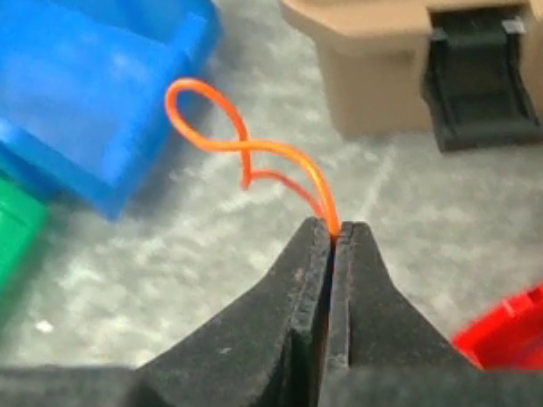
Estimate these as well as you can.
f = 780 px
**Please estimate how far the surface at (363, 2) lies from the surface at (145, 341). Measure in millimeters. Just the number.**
251

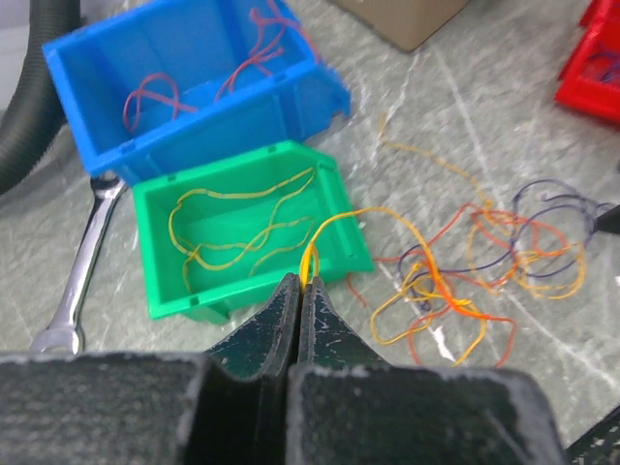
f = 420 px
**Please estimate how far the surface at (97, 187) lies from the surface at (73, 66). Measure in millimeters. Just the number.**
120

